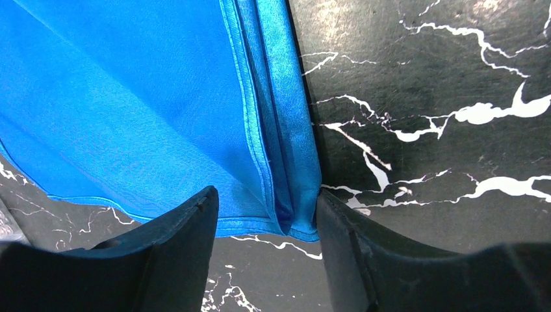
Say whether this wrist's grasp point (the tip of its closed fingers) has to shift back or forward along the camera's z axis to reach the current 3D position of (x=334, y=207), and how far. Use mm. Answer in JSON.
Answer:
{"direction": "back", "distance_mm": 36}

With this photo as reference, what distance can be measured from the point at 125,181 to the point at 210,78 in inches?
4.20

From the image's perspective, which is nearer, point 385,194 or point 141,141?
point 385,194

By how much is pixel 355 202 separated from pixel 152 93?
125 millimetres

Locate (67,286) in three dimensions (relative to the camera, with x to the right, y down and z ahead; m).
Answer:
(-0.033, 0.021, 0.045)

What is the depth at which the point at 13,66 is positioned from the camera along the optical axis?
0.19 metres

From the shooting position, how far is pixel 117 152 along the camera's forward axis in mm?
186

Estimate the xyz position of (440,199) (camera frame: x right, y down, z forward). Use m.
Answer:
(0.079, 0.019, 0.129)

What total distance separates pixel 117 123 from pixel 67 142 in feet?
0.18

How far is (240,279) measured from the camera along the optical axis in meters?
0.20

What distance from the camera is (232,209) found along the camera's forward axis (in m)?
0.17

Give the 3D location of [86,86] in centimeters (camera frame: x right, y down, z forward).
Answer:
(-11.4, -4.5, 17.1)

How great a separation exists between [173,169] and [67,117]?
0.278 feet

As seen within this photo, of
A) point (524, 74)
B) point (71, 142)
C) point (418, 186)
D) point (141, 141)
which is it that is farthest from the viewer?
point (71, 142)

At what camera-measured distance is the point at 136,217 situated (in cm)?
20.9

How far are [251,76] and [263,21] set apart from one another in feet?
0.08

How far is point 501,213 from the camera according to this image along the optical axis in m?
0.12

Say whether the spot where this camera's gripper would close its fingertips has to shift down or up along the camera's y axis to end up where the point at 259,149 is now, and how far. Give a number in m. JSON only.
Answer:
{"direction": "up", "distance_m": 0.022}

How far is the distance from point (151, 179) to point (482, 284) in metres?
0.18

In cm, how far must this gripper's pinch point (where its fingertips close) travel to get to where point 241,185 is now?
1.8

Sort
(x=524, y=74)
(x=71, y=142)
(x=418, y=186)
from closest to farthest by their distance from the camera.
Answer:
(x=524, y=74) < (x=418, y=186) < (x=71, y=142)

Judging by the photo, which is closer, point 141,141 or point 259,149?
point 259,149

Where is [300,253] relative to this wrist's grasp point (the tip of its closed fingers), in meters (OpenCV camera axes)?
(0.021, 0.041, 0.024)

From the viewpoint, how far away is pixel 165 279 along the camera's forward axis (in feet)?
0.25

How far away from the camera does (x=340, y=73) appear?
12.3 cm

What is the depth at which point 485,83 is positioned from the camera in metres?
0.10

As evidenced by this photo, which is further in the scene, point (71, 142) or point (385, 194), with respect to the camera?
point (71, 142)
